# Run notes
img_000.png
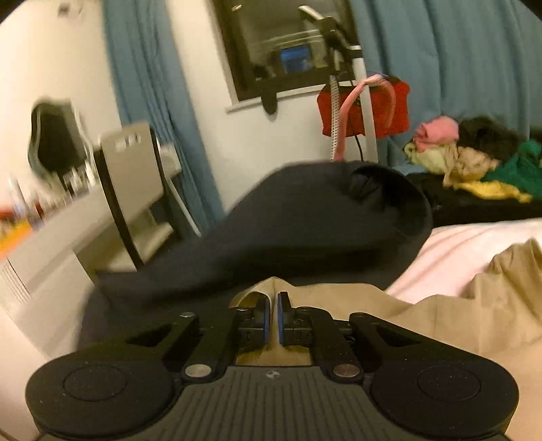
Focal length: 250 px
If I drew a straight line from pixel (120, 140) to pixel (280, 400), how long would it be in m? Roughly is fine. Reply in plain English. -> 1.01 meters or so.
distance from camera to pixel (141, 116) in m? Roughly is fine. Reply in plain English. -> Depth: 1.48 meters.
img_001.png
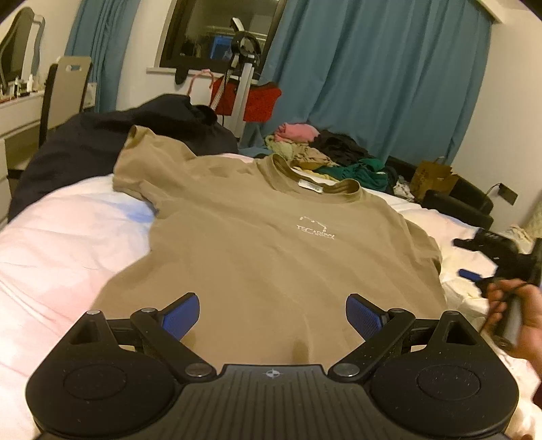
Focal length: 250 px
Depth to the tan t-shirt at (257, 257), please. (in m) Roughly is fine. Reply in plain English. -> Depth: 0.33 meters.
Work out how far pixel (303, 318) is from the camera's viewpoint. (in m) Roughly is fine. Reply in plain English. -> Depth: 0.27 meters.
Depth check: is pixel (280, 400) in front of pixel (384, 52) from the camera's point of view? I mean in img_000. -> yes
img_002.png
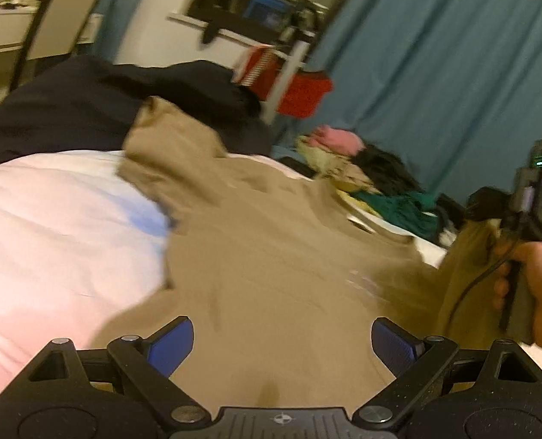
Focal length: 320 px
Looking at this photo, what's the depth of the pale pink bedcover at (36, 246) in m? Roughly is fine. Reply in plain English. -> Estimated at 0.24 meters.
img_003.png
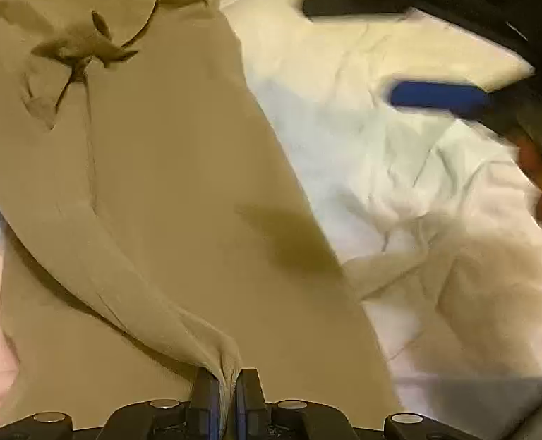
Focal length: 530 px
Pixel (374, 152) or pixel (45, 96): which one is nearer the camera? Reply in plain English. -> Closer: pixel (45, 96)
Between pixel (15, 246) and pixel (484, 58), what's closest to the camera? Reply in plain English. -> Pixel (15, 246) is closer.
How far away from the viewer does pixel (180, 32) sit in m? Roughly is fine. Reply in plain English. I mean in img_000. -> Close to 1.23 meters.
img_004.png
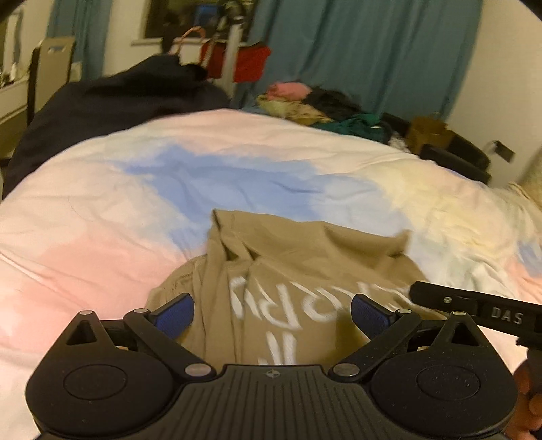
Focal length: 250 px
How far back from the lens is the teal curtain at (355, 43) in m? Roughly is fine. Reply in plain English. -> It's about 1.18 meters away.
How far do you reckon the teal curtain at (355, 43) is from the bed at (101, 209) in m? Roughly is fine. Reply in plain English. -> Looks like 1.68 meters.
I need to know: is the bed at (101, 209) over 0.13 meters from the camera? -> yes
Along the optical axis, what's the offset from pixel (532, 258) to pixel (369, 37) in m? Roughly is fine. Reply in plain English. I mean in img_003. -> 0.29 meters behind.
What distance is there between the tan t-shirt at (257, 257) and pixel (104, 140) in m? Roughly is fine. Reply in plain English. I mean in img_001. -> My estimate is 0.38 meters.
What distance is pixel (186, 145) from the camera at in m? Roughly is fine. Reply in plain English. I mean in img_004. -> I'd estimate 0.40 meters.
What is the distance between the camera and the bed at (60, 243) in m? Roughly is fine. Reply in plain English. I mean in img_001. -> Close to 0.25 meters.
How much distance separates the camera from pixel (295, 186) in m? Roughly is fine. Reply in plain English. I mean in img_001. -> It's 0.52 meters away.
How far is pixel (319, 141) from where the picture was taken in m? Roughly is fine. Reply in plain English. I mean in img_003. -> It's roughly 0.47 meters from the lens.
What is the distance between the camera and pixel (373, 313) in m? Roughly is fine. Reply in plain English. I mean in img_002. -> Around 0.36 meters.
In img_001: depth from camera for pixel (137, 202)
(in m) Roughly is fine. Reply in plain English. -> Roughly 0.37 meters.
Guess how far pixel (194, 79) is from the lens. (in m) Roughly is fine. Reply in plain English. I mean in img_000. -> Looks like 1.42 meters.
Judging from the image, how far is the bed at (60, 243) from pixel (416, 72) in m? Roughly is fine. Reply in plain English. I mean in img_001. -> 2.10 meters
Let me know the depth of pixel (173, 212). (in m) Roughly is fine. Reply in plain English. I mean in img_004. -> Pixel (173, 212) sits about 0.28 meters away.
